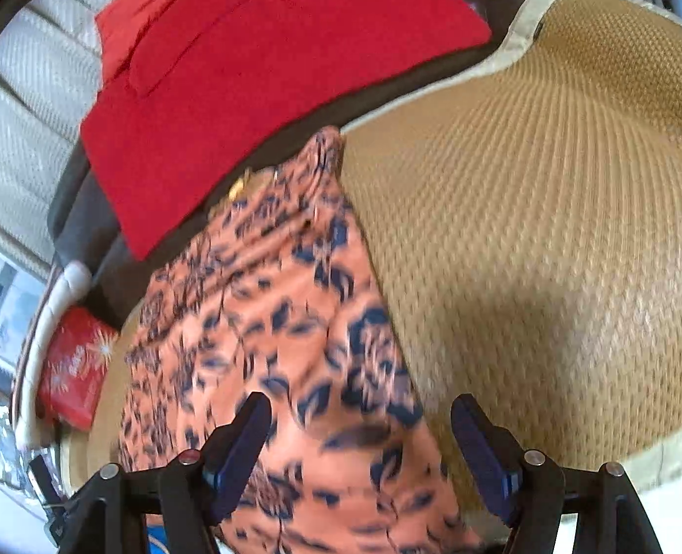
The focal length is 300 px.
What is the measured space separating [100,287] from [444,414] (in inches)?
37.89

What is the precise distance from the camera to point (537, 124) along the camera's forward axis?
214mm

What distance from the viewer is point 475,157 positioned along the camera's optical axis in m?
0.230

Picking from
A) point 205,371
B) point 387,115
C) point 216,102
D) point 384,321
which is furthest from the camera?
point 216,102

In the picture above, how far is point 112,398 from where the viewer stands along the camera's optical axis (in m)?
0.460

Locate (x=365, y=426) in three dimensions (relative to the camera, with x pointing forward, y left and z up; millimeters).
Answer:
(162, -14, -87)

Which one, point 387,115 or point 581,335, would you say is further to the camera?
point 387,115

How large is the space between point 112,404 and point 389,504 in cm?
60.6

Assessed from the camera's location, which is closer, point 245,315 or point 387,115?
point 245,315

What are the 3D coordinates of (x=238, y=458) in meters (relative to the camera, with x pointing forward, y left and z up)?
(0.072, 0.030, -0.051)

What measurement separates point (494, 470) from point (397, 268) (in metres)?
0.165

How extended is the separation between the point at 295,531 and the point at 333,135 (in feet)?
1.341

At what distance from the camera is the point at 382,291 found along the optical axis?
21.2 centimetres

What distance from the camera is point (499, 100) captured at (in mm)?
266

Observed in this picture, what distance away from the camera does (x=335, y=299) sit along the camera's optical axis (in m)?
0.220

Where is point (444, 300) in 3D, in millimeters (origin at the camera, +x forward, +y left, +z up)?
(180, -64, -14)

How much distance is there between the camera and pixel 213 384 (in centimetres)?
24.5

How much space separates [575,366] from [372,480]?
0.417 feet

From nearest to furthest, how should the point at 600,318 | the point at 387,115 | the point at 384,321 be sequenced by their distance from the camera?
the point at 600,318
the point at 384,321
the point at 387,115

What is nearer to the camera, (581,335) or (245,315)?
(581,335)

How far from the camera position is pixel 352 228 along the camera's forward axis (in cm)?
24.8

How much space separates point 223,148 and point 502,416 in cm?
58.6

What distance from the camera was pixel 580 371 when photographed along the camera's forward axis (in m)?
0.111
